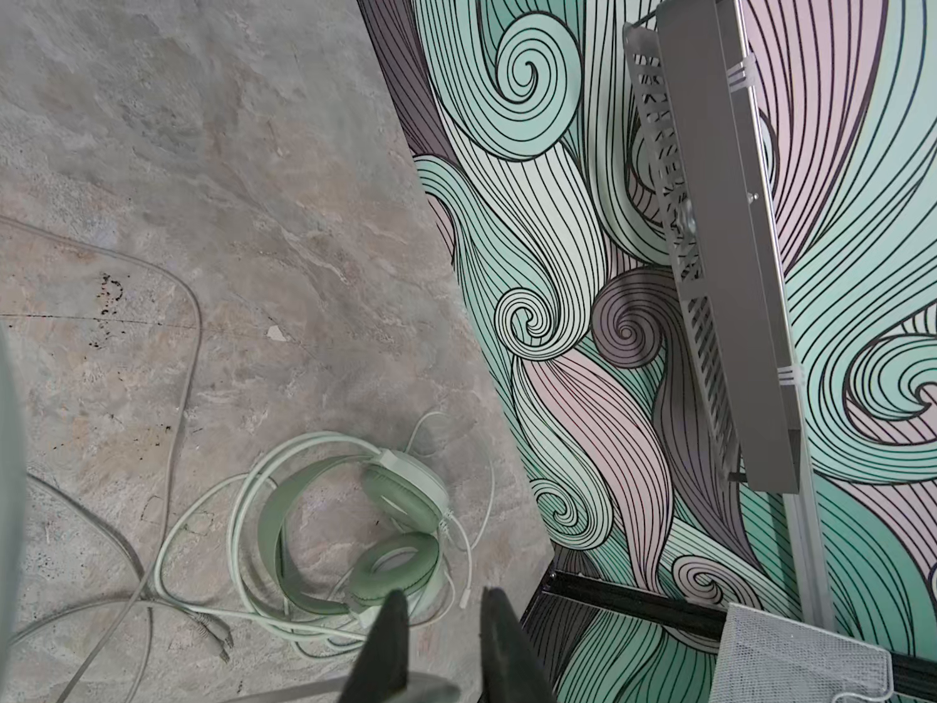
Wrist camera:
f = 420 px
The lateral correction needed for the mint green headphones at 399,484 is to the left.
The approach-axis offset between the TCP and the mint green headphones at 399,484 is 28 cm.
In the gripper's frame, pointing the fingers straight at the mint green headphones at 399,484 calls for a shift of 4 cm to the left and 21 cm down.
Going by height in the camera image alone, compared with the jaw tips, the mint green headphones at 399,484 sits higher.
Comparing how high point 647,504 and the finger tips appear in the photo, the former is higher.
